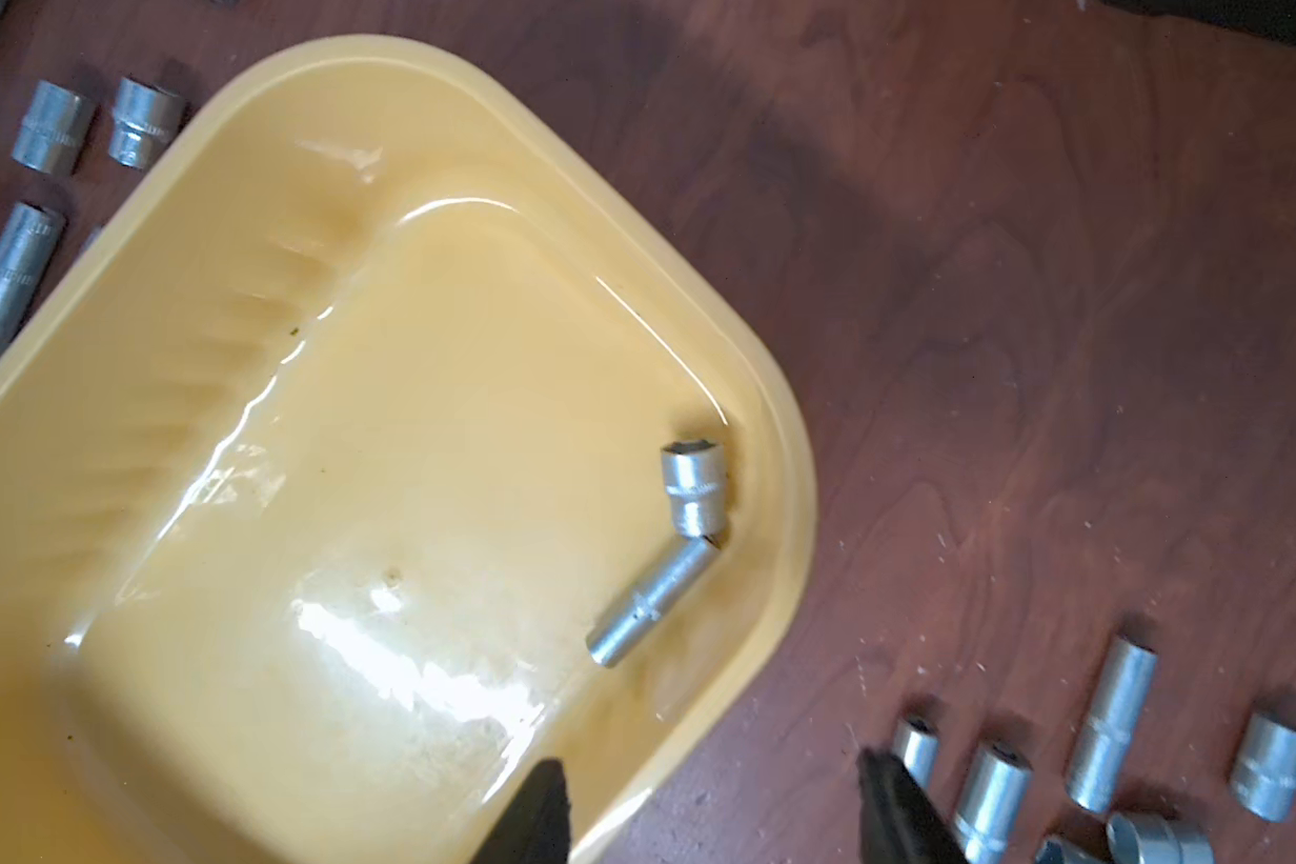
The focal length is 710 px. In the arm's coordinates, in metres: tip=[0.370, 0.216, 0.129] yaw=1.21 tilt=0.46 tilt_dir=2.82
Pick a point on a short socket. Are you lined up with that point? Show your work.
Short socket: pixel (694, 491)
Spot straight below the gripper: (739, 659)
Offset right in the image ≈ -0.012 m
Offset up in the image ≈ 0.027 m
Image right, in the arm's axes = (cos(yaw), sin(yaw)) = (cos(1.21), sin(1.21)) = (0.353, 0.936)
Image up, in the arm's axes = (-sin(yaw), cos(yaw)) = (-0.936, 0.353)
Move = offset right * image right + offset up * image up = -0.012 * (0.353, 0.936) + 0.027 * (-0.936, 0.353) = (-0.030, -0.002) m
Goal = tip + move = (0.370, 0.216) + (-0.030, -0.002) = (0.340, 0.214) m
Distance to move = sqrt((-0.030)^2 + (-0.002)^2) = 0.030 m
Lined up (within 0.02 m)? 0.030 >= 0.02, so no
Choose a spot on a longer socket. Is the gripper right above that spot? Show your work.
Longer socket: pixel (653, 600)
Spot straight below the gripper: (739, 659)
Offset right in the image ≈ -0.025 m
Offset up in the image ≈ -0.003 m
Image right, in the arm's axes = (cos(yaw), sin(yaw)) = (cos(1.21), sin(1.21)) = (0.353, 0.936)
Image up, in the arm's axes = (-sin(yaw), cos(yaw)) = (-0.936, 0.353)
Move = offset right * image right + offset up * image up = -0.025 * (0.353, 0.936) + (-0.003) * (-0.936, 0.353) = (-0.006, -0.024) m
Goal = tip + move = (0.370, 0.216) + (-0.006, -0.024) = (0.364, 0.192) m
Distance to move = sqrt((-0.006)^2 + (-0.024)^2) = 0.025 m
Lined up (within 0.02 m)? 0.025 >= 0.02, so no
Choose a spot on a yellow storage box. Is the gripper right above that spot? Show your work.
Yellow storage box: pixel (180, 275)
Spot straight below the gripper: (739, 659)
Offset right in the image ≈ -0.138 m
Offset up in the image ≈ 0.078 m
Image right, in the arm's axes = (cos(yaw), sin(yaw)) = (cos(1.21), sin(1.21)) = (0.353, 0.936)
Image up, in the arm's axes = (-sin(yaw), cos(yaw)) = (-0.936, 0.353)
Move = offset right * image right + offset up * image up = -0.138 * (0.353, 0.936) + 0.078 * (-0.936, 0.353) = (-0.122, -0.102) m
Goal = tip + move = (0.370, 0.216) + (-0.122, -0.102) = (0.248, 0.114) m
Distance to move = sqrt((-0.122)^2 + (-0.102)^2) = 0.159 m
Lined up (within 0.02 m)? 0.159 >= 0.02, so no
